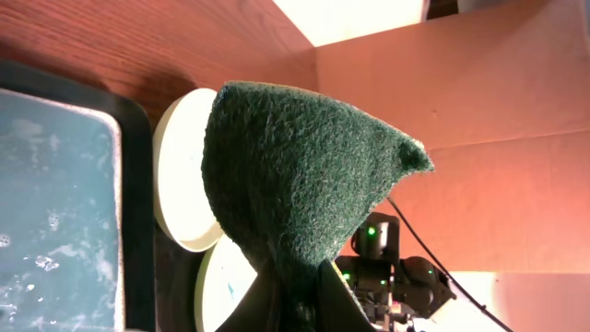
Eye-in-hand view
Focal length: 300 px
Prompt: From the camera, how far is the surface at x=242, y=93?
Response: around 8.6 centimetres

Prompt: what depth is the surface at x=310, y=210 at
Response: around 8.3 centimetres

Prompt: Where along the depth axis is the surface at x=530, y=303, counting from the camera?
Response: around 112.7 centimetres

